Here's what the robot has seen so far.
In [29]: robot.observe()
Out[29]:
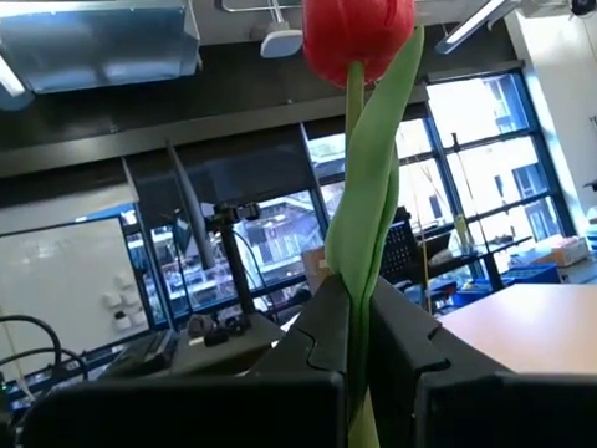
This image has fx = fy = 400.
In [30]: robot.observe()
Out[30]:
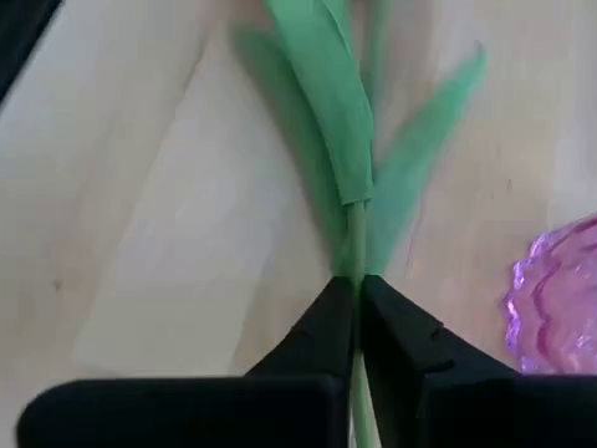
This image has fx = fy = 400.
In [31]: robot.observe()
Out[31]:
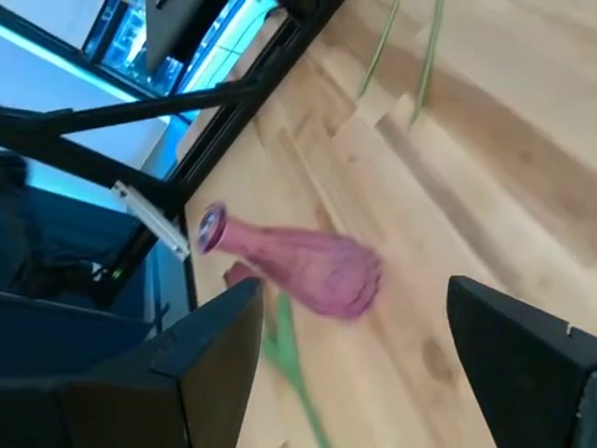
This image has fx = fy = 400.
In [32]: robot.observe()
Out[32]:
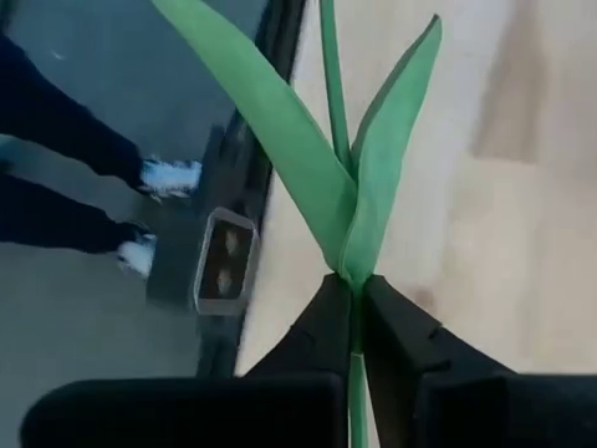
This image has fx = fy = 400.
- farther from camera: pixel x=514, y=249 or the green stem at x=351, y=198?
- pixel x=514, y=249
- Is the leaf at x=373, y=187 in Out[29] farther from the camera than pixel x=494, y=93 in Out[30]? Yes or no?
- no
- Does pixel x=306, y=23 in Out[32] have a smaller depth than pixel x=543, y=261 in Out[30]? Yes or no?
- no
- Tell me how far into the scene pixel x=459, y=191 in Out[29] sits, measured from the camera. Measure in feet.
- 14 feet
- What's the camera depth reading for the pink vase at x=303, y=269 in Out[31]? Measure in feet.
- 1 foot
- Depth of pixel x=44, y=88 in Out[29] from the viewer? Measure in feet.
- 9 feet
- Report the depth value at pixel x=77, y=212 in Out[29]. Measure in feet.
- 10 feet
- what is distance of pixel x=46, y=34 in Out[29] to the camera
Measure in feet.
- 8 feet
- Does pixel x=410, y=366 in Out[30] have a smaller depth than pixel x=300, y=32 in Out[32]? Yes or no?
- yes
